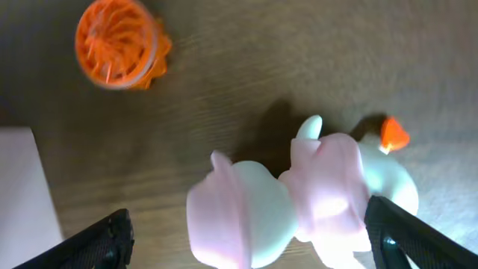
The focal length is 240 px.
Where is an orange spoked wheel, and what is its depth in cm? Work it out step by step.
Position in the image: (122, 41)
Edge pixels: (75, 44), (170, 44)
Size in the image = 170 - 75 = 95 px
True size ≈ 5.5 cm
Distance = focal length · true size / size in the image = 240 · 5.5 / 95 = 13.9 cm
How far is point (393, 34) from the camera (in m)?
0.132
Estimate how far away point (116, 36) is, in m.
0.135
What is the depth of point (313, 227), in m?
0.112
